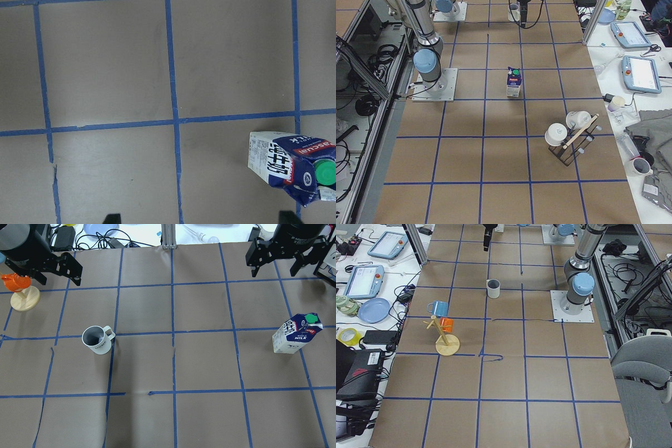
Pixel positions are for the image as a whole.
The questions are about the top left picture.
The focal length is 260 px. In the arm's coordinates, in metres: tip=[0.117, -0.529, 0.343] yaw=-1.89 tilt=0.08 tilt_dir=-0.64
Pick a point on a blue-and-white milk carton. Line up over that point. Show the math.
Blue-and-white milk carton: pixel (298, 165)
Going straight down, the gripper lands at: (181, 147)
Gap right in the image ≈ 0.155 m
Gap up in the image ≈ -0.010 m
Image right, in the arm's axes = (cos(yaw), sin(yaw)) = (cos(-1.89), sin(-1.89)) = (-0.314, -0.949)
Image up, in the arm's axes = (-sin(yaw), cos(yaw)) = (0.949, -0.314)
Move = gap right × image right + gap up × image up = 0.155 × (-0.314, -0.949) + (-0.010) × (0.949, -0.314) = (-0.058, -0.144) m
New position = tip + move = (0.117, -0.529) + (-0.058, -0.144) = (0.059, -0.673) m
Length of the move = √((-0.058)² + (-0.144)²) = 0.155 m
Lined up before moving (within 0.02 m)? 0.155 ≥ 0.02, so no
